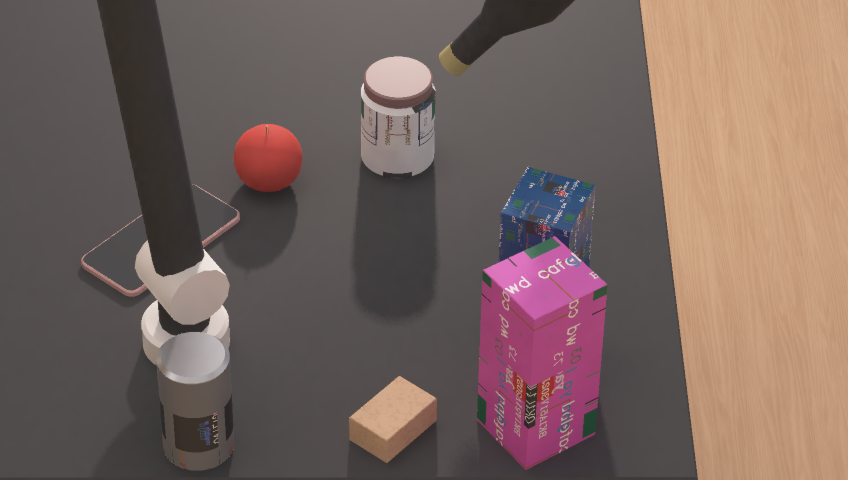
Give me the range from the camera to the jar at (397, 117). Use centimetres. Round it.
~267 cm.
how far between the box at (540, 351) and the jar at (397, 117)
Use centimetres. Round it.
~42 cm.
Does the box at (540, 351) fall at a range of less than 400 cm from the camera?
Yep.
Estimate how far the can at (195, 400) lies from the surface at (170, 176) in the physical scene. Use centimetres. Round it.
~20 cm.
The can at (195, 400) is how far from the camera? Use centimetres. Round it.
~235 cm.
